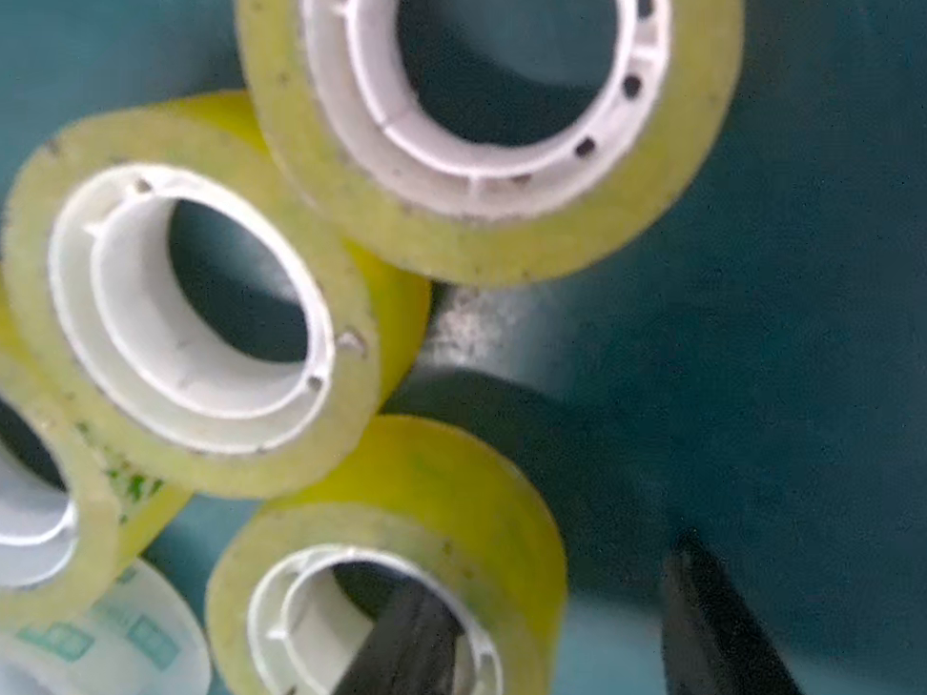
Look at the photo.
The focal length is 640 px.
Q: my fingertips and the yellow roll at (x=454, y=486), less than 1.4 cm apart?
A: No.
